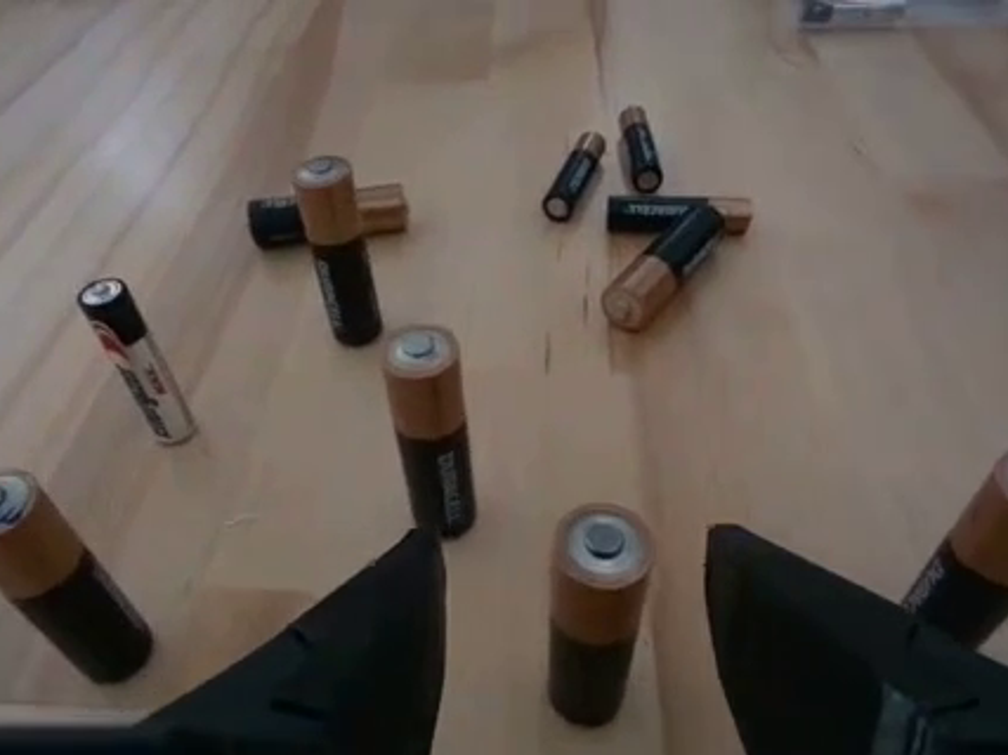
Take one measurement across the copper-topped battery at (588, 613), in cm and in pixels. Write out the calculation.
Physical size ≈ 1.3 cm
Opposite edges: (550, 612), (640, 616)
Size in the image = √((640 - 550)² + (616 - 612)²) = 90 px
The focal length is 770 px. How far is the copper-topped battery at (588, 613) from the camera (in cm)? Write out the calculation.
Depth = focal length × physical size / size in the image = 770 × 1.3 / 90 = 11.1 cm
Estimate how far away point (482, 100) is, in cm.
30.5
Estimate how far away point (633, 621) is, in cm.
11.0
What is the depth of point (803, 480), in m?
0.169
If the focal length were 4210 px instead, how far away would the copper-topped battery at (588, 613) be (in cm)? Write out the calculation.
Depth = focal length × physical size / size in the image = 4210 × 1.3 / 90 = 60.8 cm
